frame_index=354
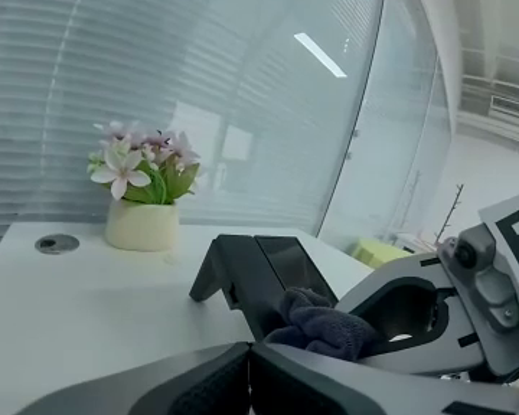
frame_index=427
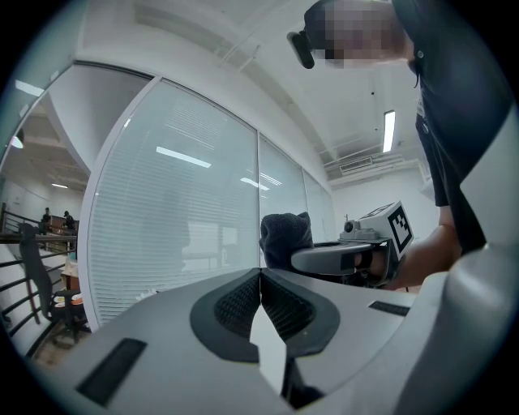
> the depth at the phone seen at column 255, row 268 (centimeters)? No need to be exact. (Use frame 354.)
~19 cm
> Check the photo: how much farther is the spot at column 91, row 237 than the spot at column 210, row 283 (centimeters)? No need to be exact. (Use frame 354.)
~9 cm
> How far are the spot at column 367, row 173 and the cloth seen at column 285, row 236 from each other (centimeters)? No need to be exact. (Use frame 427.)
~371 cm
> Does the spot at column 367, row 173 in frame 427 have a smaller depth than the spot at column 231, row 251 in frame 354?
No
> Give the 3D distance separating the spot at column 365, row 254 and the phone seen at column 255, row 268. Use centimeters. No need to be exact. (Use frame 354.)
~105 cm
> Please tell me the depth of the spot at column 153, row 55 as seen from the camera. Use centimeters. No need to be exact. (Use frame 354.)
~36 cm
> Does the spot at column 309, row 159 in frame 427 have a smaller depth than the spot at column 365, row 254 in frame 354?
No
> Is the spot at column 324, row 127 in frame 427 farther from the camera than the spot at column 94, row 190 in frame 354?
Yes
